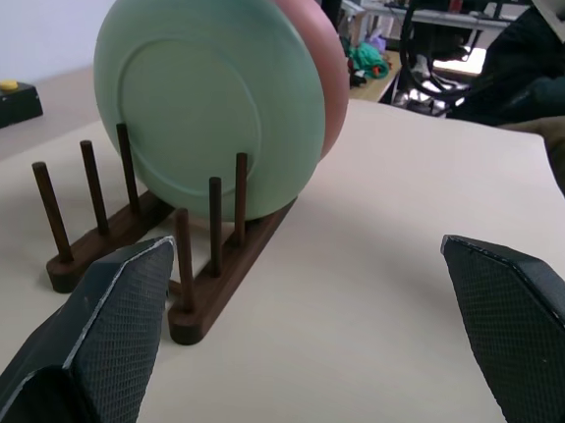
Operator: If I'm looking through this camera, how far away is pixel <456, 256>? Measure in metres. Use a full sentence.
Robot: The distance from the camera to pixel <456, 256> is 0.093 metres.
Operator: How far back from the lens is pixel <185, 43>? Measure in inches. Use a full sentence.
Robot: Seen from the camera, pixel <185, 43> lies at a depth of 9.7 inches.
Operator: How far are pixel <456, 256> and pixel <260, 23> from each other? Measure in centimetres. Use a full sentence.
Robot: Measured point to point, pixel <456, 256> and pixel <260, 23> are 19.4 centimetres apart.
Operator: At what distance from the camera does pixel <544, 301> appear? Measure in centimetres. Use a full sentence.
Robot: In camera coordinates, pixel <544, 301> has a depth of 6.6 centimetres.
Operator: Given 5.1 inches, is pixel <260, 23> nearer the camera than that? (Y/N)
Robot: N
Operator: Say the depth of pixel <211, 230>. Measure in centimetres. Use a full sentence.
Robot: Measured from the camera, pixel <211, 230> is 25.9 centimetres away.
